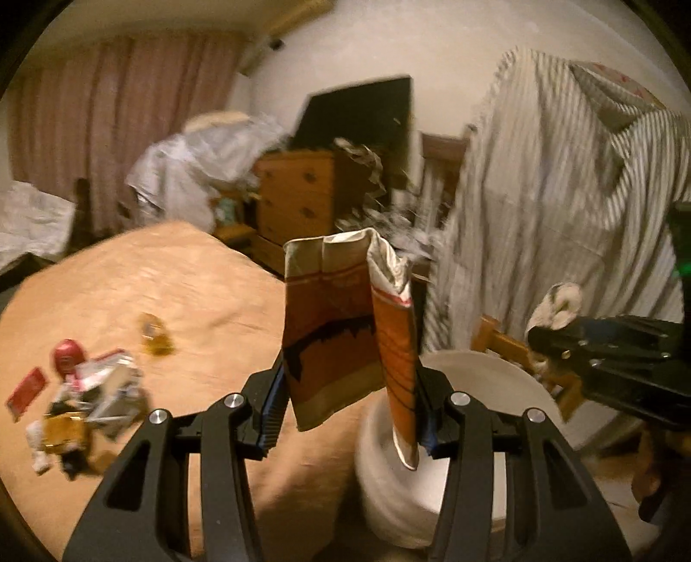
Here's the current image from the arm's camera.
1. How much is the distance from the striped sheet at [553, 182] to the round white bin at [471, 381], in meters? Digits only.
0.568
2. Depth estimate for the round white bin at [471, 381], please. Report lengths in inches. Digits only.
13.4
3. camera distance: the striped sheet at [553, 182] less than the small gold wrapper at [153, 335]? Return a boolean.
False
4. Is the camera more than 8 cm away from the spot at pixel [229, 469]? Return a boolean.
False
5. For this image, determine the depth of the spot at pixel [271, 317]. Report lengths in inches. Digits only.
17.1
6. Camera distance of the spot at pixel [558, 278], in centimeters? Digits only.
53.5
